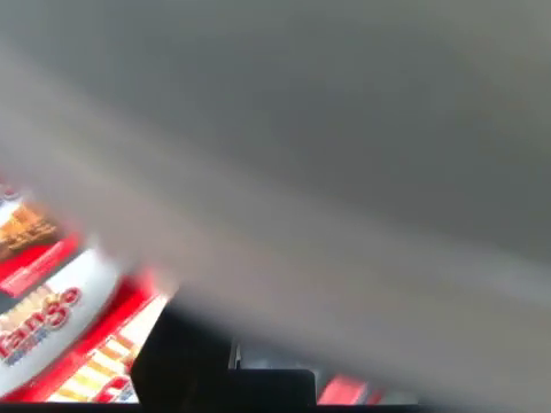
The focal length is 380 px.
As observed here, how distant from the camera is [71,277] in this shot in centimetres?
17.1

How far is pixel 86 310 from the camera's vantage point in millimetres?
161

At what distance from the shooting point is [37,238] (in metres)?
0.316

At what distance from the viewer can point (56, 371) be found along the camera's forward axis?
14.6 cm

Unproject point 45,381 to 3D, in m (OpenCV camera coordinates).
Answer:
(-0.087, 0.066, 0.143)

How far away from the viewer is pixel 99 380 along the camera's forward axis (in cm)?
15.9

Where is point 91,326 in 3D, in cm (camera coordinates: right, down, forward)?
(-7.6, 4.9, 15.6)

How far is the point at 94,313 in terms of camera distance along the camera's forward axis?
6.29 inches

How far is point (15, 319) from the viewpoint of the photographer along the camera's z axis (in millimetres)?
162

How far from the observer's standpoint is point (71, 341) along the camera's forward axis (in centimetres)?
15.3

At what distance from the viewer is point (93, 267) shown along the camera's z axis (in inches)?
6.82

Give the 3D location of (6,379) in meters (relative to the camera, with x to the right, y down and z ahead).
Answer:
(-0.102, 0.066, 0.144)
